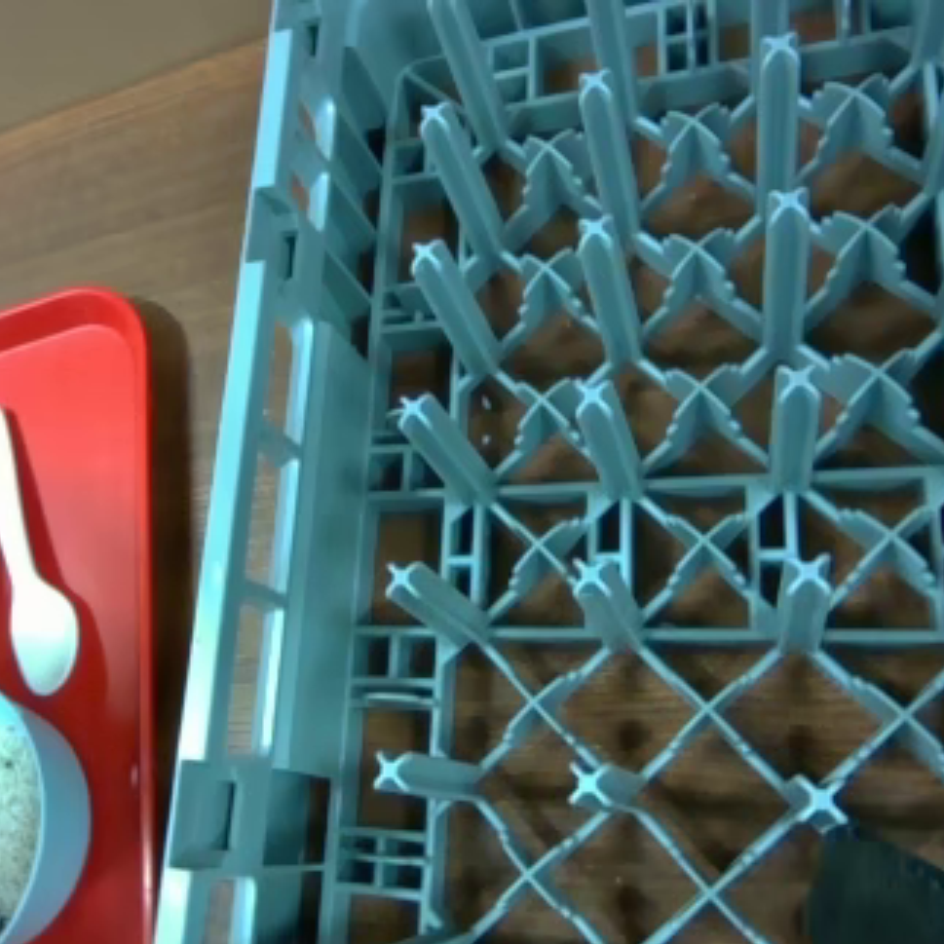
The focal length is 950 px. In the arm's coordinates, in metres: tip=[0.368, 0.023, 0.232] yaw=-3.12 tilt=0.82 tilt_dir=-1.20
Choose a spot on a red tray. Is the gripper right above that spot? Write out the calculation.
Red tray: pixel (48, 360)
Going straight down, the gripper lands at: (613, 855)
Offset right in the image ≈ -0.254 m
Offset up in the image ≈ 0.227 m
Image right, in the arm's axes = (cos(yaw), sin(yaw)) = (cos(-3.12), sin(-3.12)) = (-1.000, -0.022)
Image up, in the arm's axes = (-sin(yaw), cos(yaw)) = (0.022, -1.000)
Move = offset right × image right + offset up × image up = -0.254 × (-1.000, -0.022) + 0.227 × (0.022, -1.000) = (0.259, -0.221) m
New position = tip + move = (0.368, 0.023) + (0.259, -0.221) = (0.627, -0.198) m
Distance to move = √(0.259² + (-0.221)²) = 0.340 m
Lined up (within 0.02 m)? 0.340 ≥ 0.02, so no
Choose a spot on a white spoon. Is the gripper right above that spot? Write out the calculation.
White spoon: pixel (39, 603)
Going straight down, the gripper lands at: (613, 855)
Offset right in the image ≈ -0.237 m
Offset up in the image ≈ 0.101 m
Image right, in the arm's axes = (cos(yaw), sin(yaw)) = (cos(-3.12), sin(-3.12)) = (-1.000, -0.022)
Image up, in the arm's axes = (-sin(yaw), cos(yaw)) = (0.022, -1.000)
Move = offset right × image right + offset up × image up = -0.237 × (-1.000, -0.022) + 0.101 × (0.022, -1.000) = (0.239, -0.096) m
New position = tip + move = (0.368, 0.023) + (0.239, -0.096) = (0.607, -0.073) m
Distance to move = √(0.239² + (-0.096)²) = 0.258 m
Lined up (within 0.02 m)? 0.258 ≥ 0.02, so no
